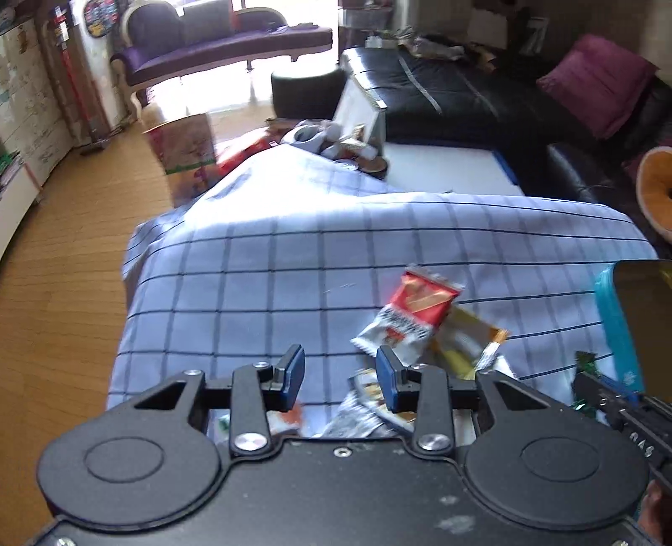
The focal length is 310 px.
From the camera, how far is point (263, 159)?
0.447m

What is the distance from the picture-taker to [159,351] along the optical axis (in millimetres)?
208

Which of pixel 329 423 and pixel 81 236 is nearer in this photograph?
pixel 329 423

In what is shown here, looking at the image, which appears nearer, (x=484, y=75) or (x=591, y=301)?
(x=591, y=301)

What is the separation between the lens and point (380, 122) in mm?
608

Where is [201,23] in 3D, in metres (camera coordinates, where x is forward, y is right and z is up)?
(1.550, -1.052, 1.846)

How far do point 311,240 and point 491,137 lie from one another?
0.990 m

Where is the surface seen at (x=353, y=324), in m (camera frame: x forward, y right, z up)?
(0.231, 0.006, -0.036)

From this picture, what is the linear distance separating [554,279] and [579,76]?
1.646 meters

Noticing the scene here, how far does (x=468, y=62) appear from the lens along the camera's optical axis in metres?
1.287

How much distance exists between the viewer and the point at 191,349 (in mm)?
212

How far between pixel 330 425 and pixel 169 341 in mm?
137

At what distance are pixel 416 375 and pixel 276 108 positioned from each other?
65.00 inches

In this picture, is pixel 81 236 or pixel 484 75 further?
pixel 484 75

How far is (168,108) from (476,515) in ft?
8.721

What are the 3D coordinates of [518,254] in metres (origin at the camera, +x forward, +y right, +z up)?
(0.268, 0.165, 0.021)

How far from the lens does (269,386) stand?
94 millimetres

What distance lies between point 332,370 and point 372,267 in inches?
3.51

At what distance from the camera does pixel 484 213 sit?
284 millimetres

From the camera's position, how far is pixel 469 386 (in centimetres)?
9.2

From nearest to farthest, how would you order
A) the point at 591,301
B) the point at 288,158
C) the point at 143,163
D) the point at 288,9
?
the point at 591,301 → the point at 288,158 → the point at 143,163 → the point at 288,9

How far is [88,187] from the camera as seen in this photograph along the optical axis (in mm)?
1293

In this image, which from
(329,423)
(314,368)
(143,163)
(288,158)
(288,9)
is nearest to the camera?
(329,423)
